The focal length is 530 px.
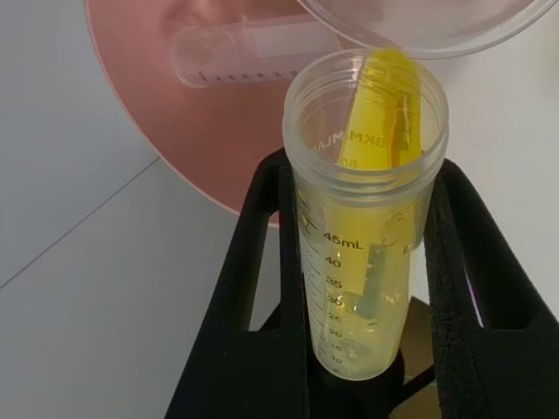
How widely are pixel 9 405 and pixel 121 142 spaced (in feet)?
0.724

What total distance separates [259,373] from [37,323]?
0.391 metres

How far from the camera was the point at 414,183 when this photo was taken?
0.104 metres

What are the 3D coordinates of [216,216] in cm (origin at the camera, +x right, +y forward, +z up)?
(-6.5, 57.3, -0.7)

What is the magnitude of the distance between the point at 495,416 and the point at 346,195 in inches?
2.00

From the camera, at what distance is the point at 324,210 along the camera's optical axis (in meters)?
0.112

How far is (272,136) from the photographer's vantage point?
0.958ft

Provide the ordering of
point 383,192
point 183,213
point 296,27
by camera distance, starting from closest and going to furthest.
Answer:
point 383,192 → point 296,27 → point 183,213

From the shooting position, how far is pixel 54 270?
1.332ft

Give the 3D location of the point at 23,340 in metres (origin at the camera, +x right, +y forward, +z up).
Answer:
(-0.189, 0.413, -0.097)

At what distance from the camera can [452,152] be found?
0.270 meters

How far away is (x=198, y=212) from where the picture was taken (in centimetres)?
54.0

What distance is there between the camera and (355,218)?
0.110 metres

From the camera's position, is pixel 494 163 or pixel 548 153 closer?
pixel 548 153

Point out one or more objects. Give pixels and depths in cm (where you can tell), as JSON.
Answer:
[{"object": "pink bowl", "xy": [164, 106], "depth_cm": 28.7}, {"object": "clear empty tube", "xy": [245, 52]}]

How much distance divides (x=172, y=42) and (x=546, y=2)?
0.208 meters

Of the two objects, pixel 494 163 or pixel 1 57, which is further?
pixel 1 57

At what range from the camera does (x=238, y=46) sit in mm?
246
